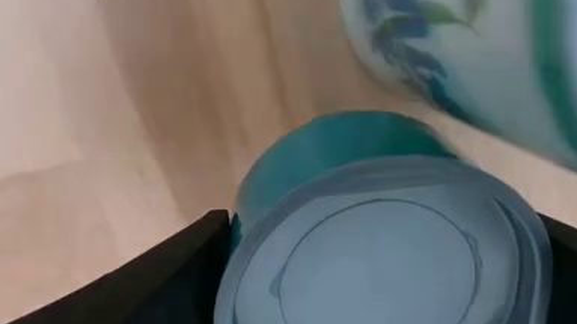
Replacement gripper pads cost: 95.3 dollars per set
Please estimate how far the point at (555, 241) lies from the teal-sided can at pixel (380, 276). Roughly is fine. -> 0.03 m
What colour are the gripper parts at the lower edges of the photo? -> Black.
Work out how far the point at (17, 166) is from the camera's viewpoint. Roughly is fine. -> 0.17 m
Distance of the teal-sided can at pixel (380, 276) from the lens? Roughly is fine. -> 0.09 m
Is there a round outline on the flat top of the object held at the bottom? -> Yes, there is.
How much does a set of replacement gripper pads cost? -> A set of replacement gripper pads costs 95.3 dollars.
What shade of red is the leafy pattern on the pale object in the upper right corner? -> It isn't red; it's blue and green.
